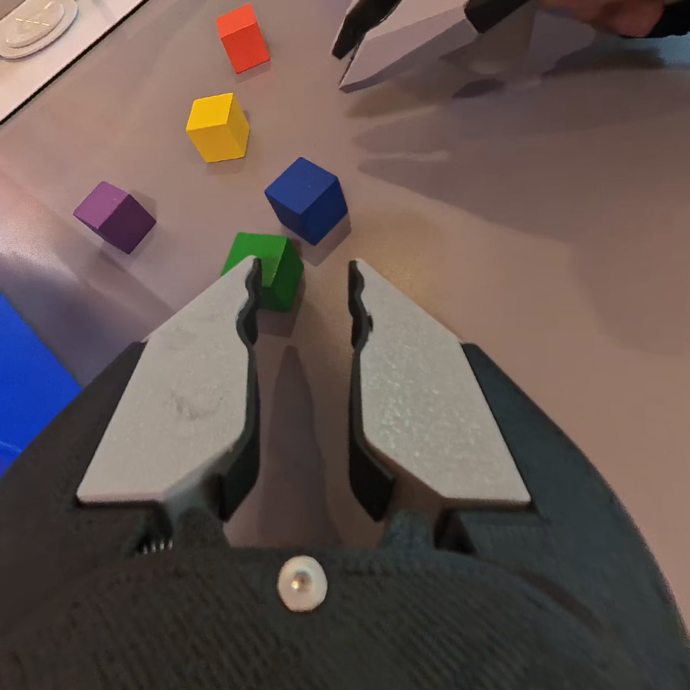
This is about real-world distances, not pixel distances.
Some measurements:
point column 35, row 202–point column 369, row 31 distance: 9.4 in
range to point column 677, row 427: 5.7 in
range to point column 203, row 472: 2.7 in
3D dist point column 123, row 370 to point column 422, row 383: 2.5 in
